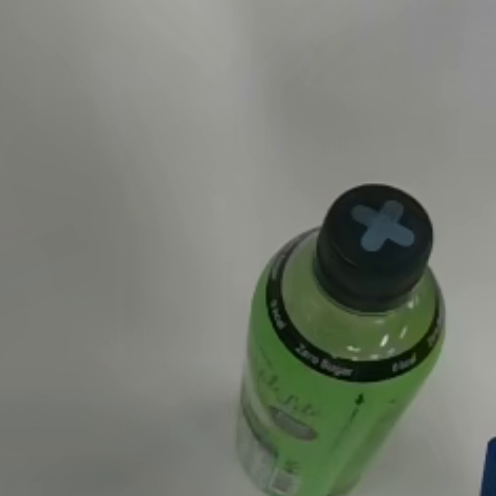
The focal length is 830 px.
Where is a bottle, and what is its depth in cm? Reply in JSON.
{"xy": [340, 334], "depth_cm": 24.4}
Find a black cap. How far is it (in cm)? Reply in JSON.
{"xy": [370, 250], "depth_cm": 22.1}
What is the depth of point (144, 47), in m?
0.531
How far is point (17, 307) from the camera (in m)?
0.437
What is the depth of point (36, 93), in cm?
51.1
